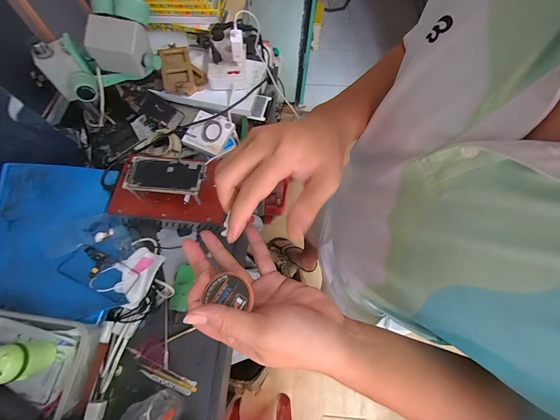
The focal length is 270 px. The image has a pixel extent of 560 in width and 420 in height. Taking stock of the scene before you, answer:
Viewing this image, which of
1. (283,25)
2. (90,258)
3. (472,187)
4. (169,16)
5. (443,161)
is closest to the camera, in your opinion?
(472,187)

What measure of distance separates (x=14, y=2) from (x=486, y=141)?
0.896m

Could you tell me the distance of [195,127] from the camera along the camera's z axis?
2.343 feet

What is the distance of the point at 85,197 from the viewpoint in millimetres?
625

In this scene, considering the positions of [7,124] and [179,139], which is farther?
[179,139]

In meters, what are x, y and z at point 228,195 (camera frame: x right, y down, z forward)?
(-0.050, -0.014, 0.259)

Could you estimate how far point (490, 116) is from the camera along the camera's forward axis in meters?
0.178

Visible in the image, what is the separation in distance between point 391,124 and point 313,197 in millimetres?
116

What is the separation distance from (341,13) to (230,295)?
270.9 cm

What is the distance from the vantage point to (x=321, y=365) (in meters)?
0.233

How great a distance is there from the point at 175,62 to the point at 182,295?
62.3cm

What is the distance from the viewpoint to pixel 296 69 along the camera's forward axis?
1590 mm

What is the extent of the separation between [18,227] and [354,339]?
0.649 metres

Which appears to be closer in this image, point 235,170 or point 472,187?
point 472,187

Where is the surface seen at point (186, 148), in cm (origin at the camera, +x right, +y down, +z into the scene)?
(-25.2, -16.7, 73.3)

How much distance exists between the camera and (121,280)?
0.579 metres

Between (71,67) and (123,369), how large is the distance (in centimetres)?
65.2

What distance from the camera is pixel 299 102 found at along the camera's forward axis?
1839 millimetres

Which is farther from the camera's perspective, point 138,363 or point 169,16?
point 169,16

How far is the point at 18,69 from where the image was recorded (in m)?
0.568

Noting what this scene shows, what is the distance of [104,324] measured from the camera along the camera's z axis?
55.2 centimetres

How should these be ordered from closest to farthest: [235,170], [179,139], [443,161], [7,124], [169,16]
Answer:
[443,161]
[235,170]
[7,124]
[179,139]
[169,16]

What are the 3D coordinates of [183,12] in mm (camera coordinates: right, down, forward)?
(-285, -584, 800)
